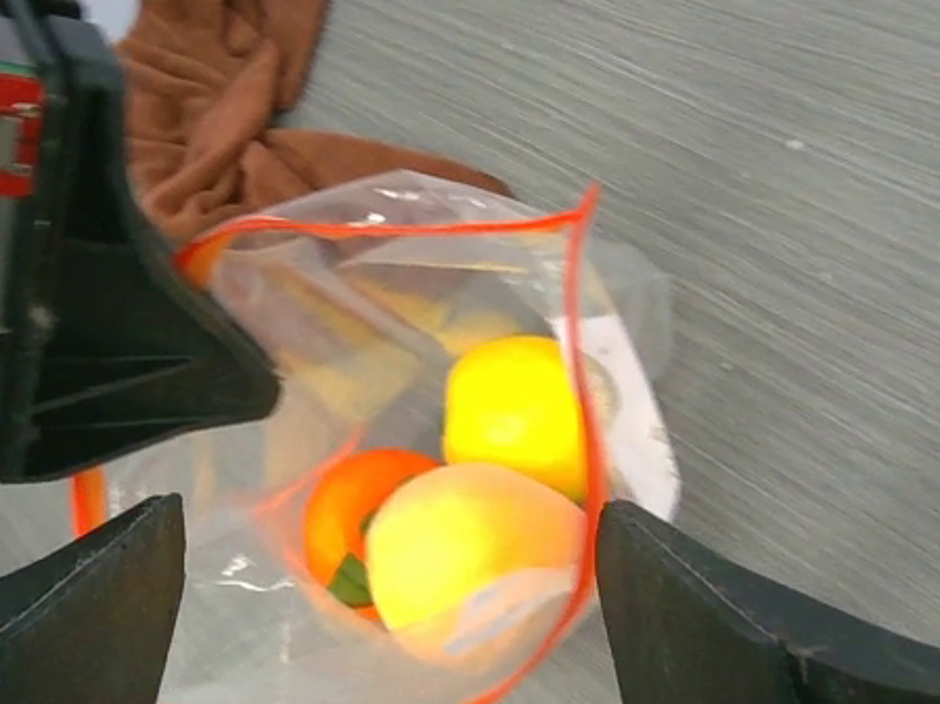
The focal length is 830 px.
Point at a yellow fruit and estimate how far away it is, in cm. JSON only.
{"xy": [474, 545], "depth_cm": 28.9}
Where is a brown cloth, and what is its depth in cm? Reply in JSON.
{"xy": [216, 51], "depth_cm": 58.0}
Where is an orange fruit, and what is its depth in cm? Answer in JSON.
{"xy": [361, 480], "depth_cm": 35.6}
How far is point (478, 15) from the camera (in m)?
0.525
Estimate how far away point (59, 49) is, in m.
0.134
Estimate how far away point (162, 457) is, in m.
0.254
